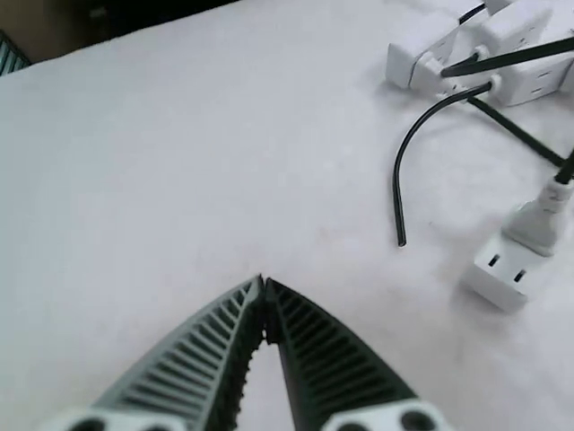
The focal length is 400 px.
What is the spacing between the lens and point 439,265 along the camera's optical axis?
0.203 metres

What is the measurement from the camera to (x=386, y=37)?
303mm

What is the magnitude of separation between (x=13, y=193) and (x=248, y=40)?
216 mm

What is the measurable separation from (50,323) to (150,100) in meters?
0.179

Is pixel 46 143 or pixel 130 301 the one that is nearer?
pixel 130 301

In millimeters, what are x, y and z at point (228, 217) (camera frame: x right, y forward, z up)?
(-36, 246, -2)

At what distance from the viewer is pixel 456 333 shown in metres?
0.185

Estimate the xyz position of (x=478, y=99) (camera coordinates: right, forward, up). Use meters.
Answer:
(0.115, 0.245, 0.070)

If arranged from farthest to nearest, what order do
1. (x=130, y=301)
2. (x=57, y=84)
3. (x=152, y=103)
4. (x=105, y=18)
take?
1. (x=105, y=18)
2. (x=57, y=84)
3. (x=152, y=103)
4. (x=130, y=301)

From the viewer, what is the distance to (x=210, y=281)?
22.5 centimetres

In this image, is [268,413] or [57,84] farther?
[57,84]

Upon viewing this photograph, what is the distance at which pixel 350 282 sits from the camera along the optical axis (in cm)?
20.8

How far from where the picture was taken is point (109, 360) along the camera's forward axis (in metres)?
0.212

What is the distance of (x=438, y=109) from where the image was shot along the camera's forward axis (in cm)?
24.3

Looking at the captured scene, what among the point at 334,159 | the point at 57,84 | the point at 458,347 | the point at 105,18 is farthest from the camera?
the point at 105,18

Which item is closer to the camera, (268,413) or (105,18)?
(268,413)

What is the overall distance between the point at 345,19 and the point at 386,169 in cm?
15.4

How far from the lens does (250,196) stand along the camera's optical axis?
25.1 cm

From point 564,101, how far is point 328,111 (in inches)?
5.54

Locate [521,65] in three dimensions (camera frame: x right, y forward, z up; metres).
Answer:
(0.131, 0.226, 0.083)

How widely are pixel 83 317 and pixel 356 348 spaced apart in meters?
0.188

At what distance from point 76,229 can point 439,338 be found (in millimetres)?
227

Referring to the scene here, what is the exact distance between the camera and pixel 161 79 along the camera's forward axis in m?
0.333
